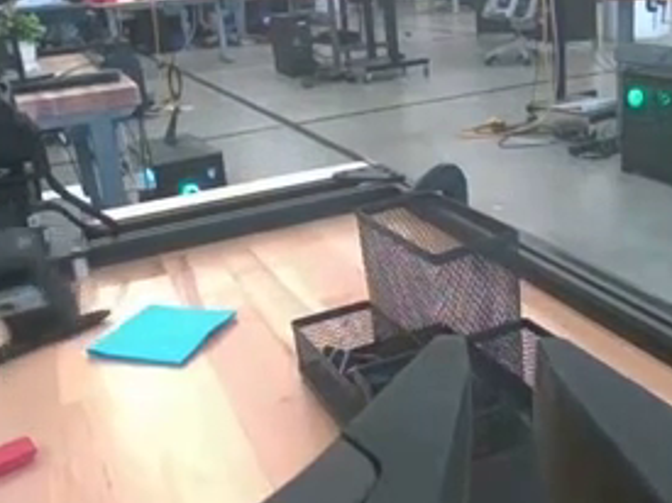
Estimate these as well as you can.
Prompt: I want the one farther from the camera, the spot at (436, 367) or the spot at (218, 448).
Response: The spot at (218, 448)

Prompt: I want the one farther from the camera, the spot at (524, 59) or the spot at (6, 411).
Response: The spot at (524, 59)

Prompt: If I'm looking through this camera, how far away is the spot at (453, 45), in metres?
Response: 4.97 metres

